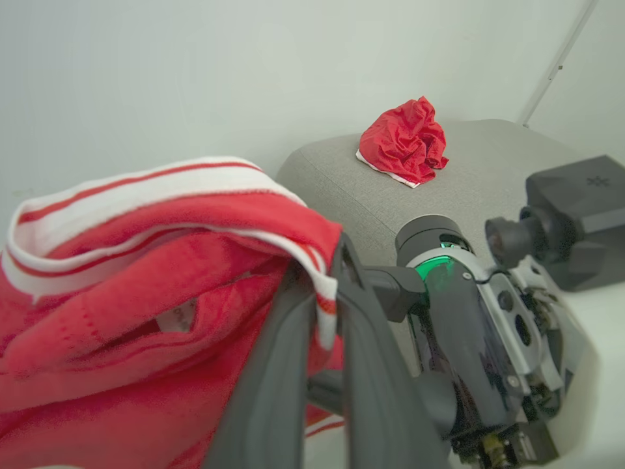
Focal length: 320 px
Operator: Estimate the camera's range to pixel column 340, row 53.
Robot: 0.73 m
Operator: the depth at pixel column 381, row 176?
Robot: 0.56 m
Operator: Could you estimate how far pixel column 347, row 198 is from the camera?
Robot: 0.54 m
Operator: Please tell me the depth of pixel column 409, row 88 as seen from the camera.
Robot: 0.98 m
Operator: depth from camera for pixel column 326, row 151
Robot: 0.62 m
Operator: Give me the depth of pixel column 524, row 43.
Robot: 1.18 m
Operator: Where along the depth axis is pixel column 288, row 85, counting from the camera?
Robot: 0.71 m
Operator: how far pixel column 347, row 198 from pixel column 381, row 176
Robot: 0.08 m
